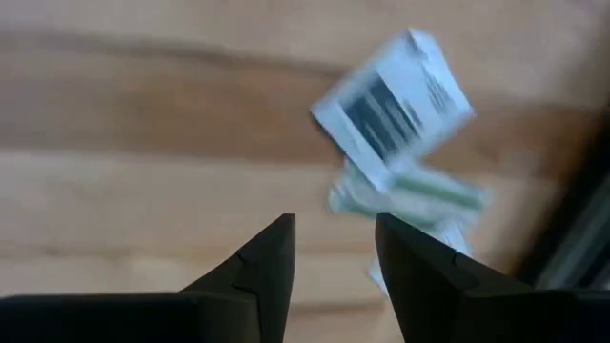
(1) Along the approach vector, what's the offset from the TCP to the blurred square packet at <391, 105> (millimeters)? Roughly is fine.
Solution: 38
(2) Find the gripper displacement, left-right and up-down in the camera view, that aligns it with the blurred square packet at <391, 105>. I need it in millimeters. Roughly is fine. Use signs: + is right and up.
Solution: +24, +36
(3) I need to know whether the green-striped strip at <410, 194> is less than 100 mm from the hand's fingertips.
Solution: Yes.
